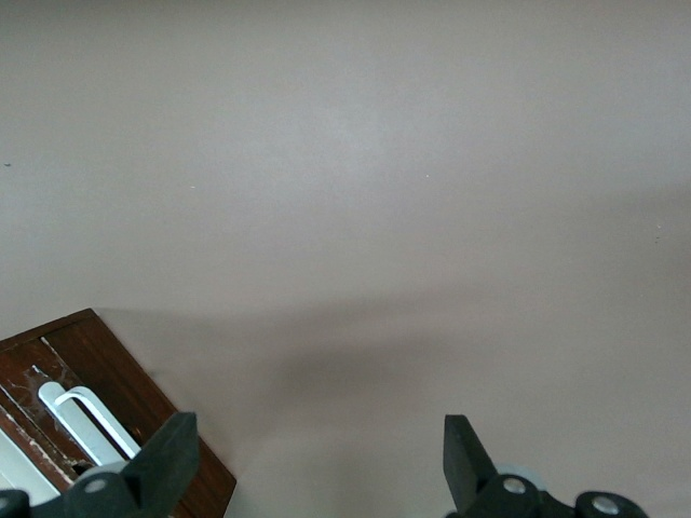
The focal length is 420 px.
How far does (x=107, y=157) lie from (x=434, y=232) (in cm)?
47.6

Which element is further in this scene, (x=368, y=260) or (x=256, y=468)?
(x=256, y=468)

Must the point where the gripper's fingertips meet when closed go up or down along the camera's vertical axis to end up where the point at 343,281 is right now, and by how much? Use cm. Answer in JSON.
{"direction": "up", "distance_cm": 2.9}

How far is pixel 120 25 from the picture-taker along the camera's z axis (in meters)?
0.56

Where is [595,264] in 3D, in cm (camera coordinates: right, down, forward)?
(36.6, 0.0, 61.7)

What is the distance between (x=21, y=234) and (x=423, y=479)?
71.9 cm

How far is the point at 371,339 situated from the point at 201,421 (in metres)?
0.30

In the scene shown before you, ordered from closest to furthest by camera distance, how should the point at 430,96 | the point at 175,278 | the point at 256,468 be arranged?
the point at 430,96 < the point at 175,278 < the point at 256,468

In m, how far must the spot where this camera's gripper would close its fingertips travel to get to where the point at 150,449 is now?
0.06

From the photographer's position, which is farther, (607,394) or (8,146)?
(607,394)

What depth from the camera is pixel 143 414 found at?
0.56 metres

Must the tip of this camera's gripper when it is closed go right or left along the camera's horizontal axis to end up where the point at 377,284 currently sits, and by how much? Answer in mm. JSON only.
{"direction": "right", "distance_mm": 54}

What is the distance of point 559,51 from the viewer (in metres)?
0.56

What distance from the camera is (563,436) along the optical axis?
2.185 ft

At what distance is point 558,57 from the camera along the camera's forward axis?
0.57 meters

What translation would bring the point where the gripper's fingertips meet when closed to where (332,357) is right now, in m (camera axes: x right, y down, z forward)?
(-0.013, 0.089, 0.477)

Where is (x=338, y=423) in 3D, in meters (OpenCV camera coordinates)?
(-0.016, 0.250, 0.660)

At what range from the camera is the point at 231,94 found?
0.57 m

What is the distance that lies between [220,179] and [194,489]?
0.44 m

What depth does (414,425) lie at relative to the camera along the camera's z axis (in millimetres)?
661

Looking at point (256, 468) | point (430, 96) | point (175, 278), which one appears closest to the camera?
point (430, 96)

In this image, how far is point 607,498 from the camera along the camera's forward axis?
0.331ft

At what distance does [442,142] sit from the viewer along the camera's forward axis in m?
0.58

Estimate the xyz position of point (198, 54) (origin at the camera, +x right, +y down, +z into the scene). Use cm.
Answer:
(-20.4, -28.5, 56.2)

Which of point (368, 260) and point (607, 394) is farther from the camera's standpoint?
point (607, 394)

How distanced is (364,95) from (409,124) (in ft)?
0.24

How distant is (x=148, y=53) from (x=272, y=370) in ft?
1.58
